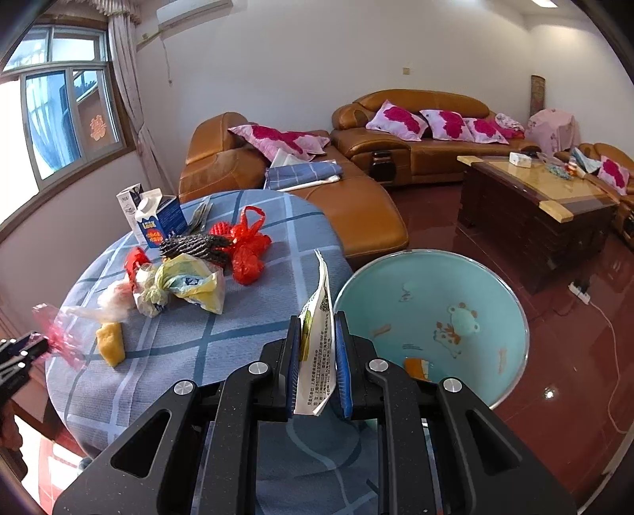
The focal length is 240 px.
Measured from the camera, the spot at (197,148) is 1.27 m away.
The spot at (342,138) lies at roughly 1.91 m from the camera.
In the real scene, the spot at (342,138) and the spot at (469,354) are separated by 2.00 m, point to point.
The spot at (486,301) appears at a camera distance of 0.26 m.
